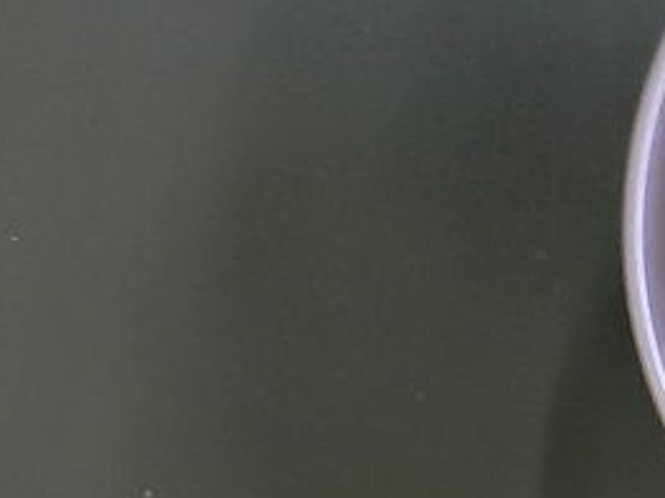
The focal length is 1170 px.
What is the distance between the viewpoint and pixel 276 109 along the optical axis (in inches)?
14.04

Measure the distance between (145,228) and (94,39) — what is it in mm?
61

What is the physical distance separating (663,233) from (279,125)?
13.3cm

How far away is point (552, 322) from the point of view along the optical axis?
33.9 cm

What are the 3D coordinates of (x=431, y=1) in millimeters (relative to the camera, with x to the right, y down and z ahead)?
(29, -72, 353)

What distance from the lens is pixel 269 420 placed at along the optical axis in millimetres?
347

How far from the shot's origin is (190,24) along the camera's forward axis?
0.363 m

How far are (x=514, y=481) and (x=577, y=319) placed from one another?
5.0 cm

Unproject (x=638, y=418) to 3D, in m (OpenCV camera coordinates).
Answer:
(0.086, 0.048, 0.333)

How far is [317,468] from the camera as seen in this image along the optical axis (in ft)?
1.128

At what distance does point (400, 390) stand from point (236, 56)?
0.369ft

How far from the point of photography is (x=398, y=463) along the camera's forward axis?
0.341 m

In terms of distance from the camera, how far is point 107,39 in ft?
1.203

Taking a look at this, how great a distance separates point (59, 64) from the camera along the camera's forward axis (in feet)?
1.207

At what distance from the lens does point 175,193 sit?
1.176ft

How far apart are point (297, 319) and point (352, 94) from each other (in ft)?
0.226

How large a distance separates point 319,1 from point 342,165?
0.050 m

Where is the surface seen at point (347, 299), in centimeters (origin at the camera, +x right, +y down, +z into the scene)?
(0.4, 1.5, 34.8)
